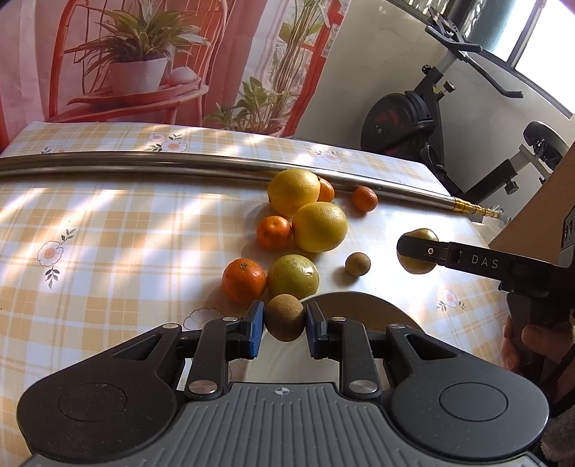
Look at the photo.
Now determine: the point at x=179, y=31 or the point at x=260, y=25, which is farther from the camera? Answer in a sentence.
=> Of the point at x=179, y=31 and the point at x=260, y=25, the more remote from the camera is the point at x=260, y=25.
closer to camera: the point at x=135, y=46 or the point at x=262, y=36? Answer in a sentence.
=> In the comparison between the point at x=135, y=46 and the point at x=262, y=36, the closer to the camera is the point at x=135, y=46.
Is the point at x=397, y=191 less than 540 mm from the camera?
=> yep
